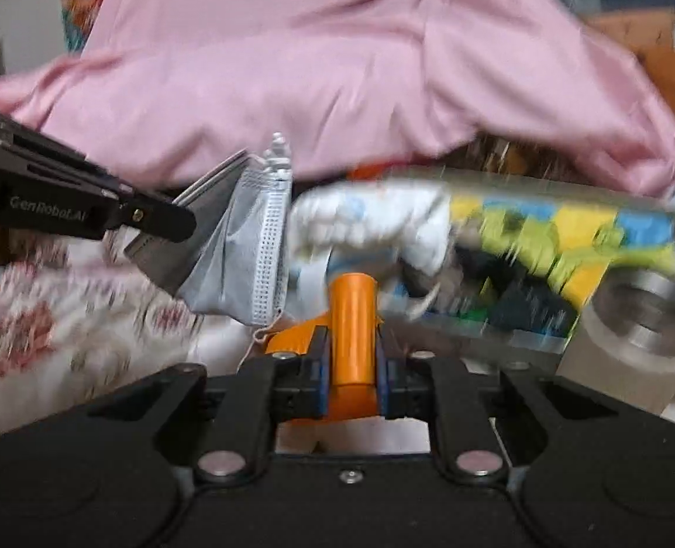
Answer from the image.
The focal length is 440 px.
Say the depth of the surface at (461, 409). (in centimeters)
7.4 centimeters
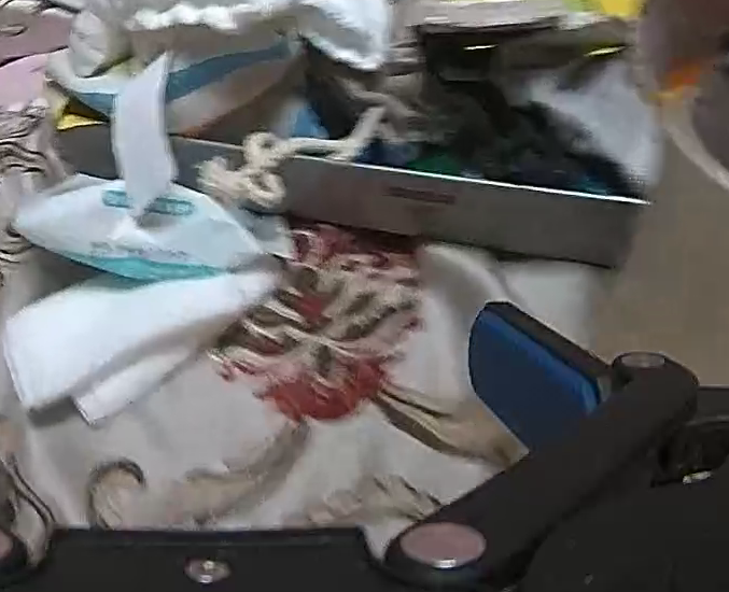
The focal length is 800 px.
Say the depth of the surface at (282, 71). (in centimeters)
30.0 centimeters
